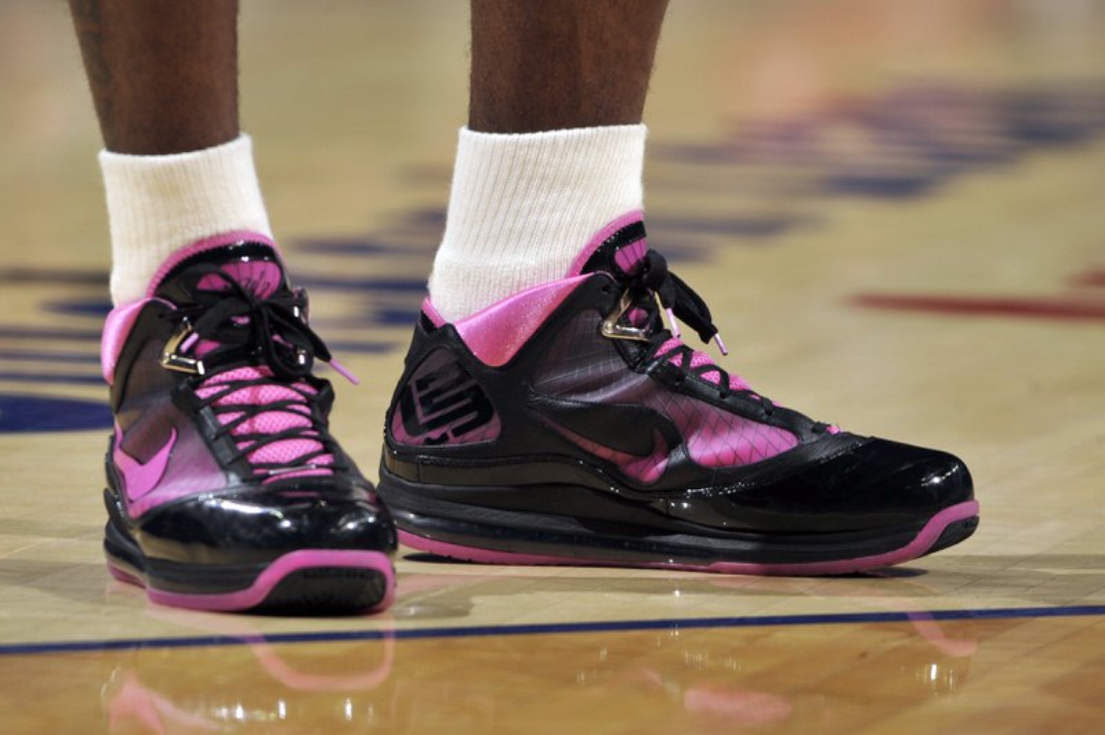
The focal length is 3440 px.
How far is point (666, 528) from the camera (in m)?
1.90
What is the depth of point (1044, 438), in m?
2.27
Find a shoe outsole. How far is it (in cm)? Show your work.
Location: (919, 546)
Edges: (401, 542), (977, 525)
Size in pixels = √((977 - 401)² + (542 - 525)²) = 576 px
Real size ≈ 31.3 cm
Distance from the camera = focal length · real size / size in pixels = 3440 · 31.3 / 576 = 186.9 cm
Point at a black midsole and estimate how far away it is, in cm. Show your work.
Location: (609, 529)
Edges: (381, 496), (908, 542)
Size in pixels = √((908 - 381)² + (542 - 496)²) = 529 px
Real size ≈ 29.2 cm
Distance from the camera = focal length · real size / size in pixels = 3440 · 29.2 / 529 = 189.9 cm
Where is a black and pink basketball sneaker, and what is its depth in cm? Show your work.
Location: (640, 441)
Edges: (395, 391), (975, 520)
Size in pixels = √((975 - 395)² + (520 - 391)²) = 594 px
Real size ≈ 32.9 cm
Distance from the camera = focal length · real size / size in pixels = 3440 · 32.9 / 594 = 190.5 cm
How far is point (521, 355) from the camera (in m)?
1.90
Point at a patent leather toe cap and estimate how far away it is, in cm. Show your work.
Location: (268, 522)
Edges: (138, 533), (387, 514)
Size in pixels = √((387 - 138)² + (533 - 514)²) = 250 px
Real size ≈ 12.7 cm
Distance from the camera = focal length · real size / size in pixels = 3440 · 12.7 / 250 = 174.8 cm
